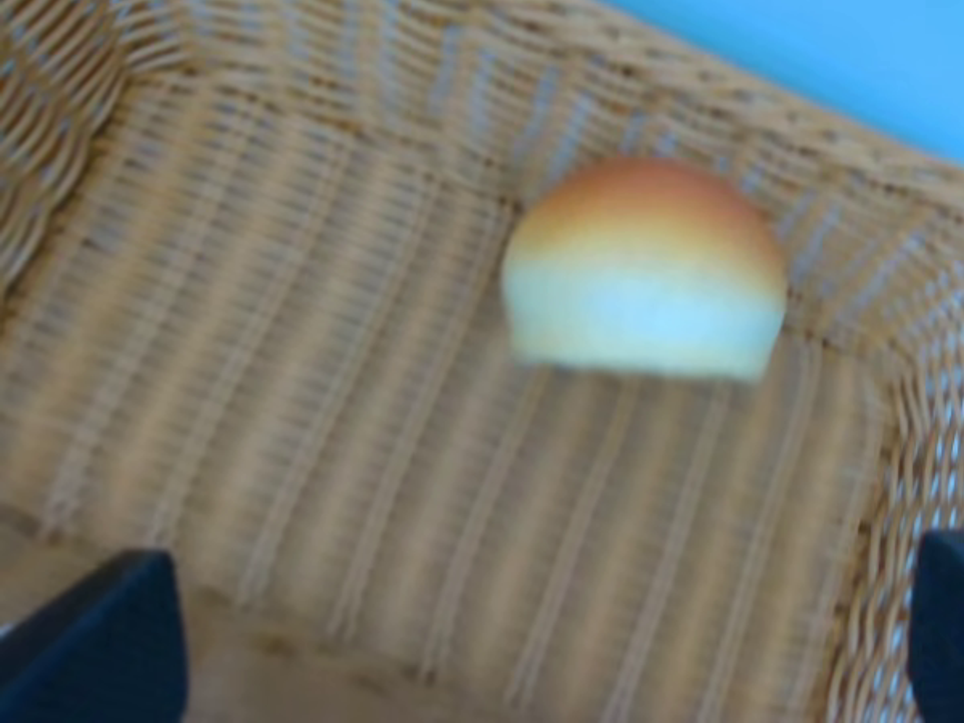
- the tan basket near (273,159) depth along approach from fingertips: 18 cm
- the tan basket left-right relation to gripper: left
